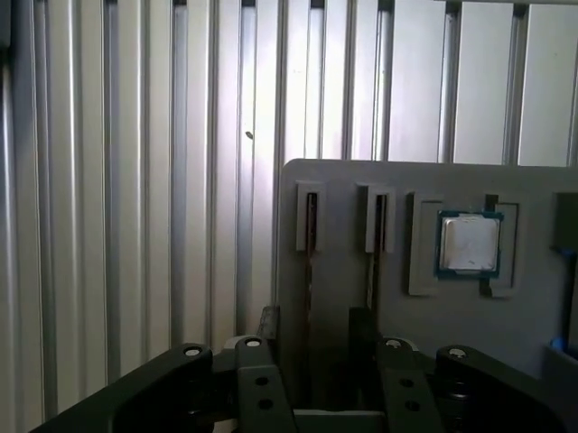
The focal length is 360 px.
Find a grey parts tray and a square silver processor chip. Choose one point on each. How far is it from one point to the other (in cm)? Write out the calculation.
Grey parts tray: pixel (507, 316), depth ≈ 21.0 cm
Square silver processor chip: pixel (470, 236), depth ≈ 19.5 cm
Gap in the image plane ≈ 5.6 cm
Depth gap = 21.0 - 19.5 = 1.5 cm
Distance = sqrt(gap in the image plane^2 + depth gap^2) = sqrt(5.6^2 + 1.5^2) = 5.8 cm
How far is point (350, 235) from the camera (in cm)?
20.5
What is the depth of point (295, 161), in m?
0.204
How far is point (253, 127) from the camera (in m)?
0.209
